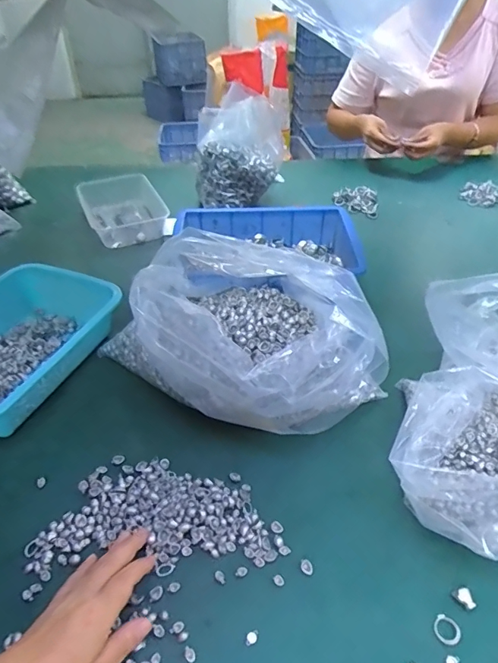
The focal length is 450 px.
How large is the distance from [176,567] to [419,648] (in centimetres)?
22.1

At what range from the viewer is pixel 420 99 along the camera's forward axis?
3.590ft

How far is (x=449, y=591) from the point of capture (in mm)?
407

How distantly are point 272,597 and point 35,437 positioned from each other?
341 mm

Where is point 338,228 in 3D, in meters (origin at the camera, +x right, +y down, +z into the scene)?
(0.157, -0.181, 0.797)

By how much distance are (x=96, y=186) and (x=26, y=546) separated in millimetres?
855

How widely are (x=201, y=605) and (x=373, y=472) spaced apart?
22.4cm

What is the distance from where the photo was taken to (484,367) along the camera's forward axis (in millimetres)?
490

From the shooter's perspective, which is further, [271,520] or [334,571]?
[271,520]

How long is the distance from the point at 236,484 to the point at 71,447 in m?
0.205

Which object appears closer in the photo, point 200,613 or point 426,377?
point 200,613

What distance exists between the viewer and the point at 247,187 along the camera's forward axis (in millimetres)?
917

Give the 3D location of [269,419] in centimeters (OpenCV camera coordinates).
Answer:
(2.3, 9.5, 48.9)

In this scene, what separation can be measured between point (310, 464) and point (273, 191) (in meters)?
0.707

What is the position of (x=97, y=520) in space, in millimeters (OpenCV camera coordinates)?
(-156, 195, 465)

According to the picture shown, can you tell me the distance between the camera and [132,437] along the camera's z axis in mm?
541

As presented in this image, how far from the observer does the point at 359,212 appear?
3.102 ft

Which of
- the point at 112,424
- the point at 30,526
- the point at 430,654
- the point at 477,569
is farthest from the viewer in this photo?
the point at 112,424

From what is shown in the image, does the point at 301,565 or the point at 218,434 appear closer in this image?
the point at 301,565

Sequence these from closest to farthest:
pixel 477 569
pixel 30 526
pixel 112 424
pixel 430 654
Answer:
pixel 430 654 < pixel 477 569 < pixel 30 526 < pixel 112 424

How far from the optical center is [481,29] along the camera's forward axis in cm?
100.1

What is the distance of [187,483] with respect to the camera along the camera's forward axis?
19.49 inches

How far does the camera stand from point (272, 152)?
935 millimetres
